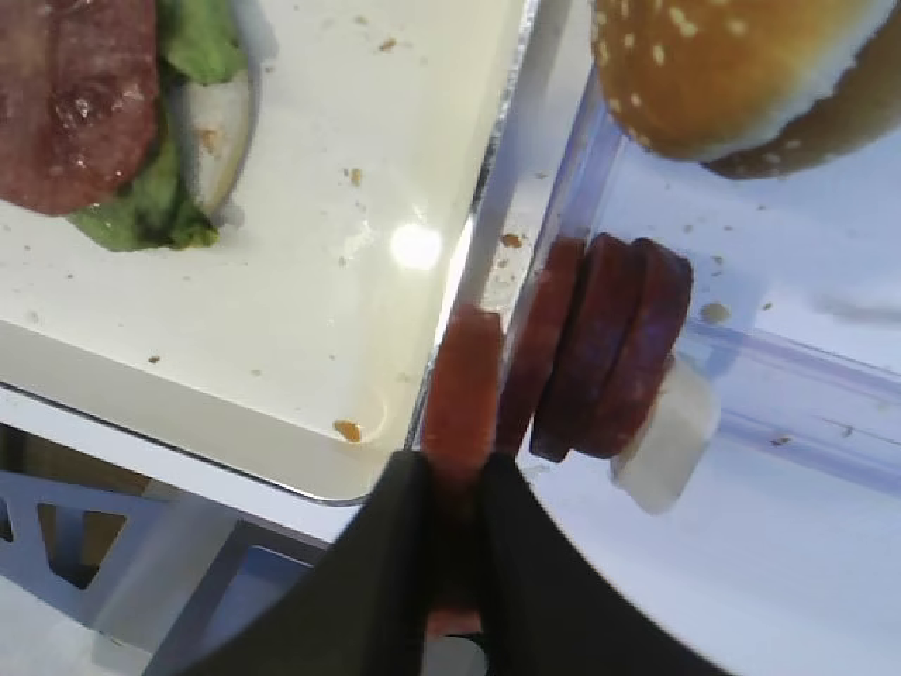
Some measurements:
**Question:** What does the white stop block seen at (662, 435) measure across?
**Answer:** 1.6 centimeters.

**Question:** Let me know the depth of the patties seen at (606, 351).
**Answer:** 16.0 centimeters.

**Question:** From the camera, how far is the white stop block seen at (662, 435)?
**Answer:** 17.1 centimeters.

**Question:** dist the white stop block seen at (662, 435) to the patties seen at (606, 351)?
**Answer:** 2.9 centimeters.

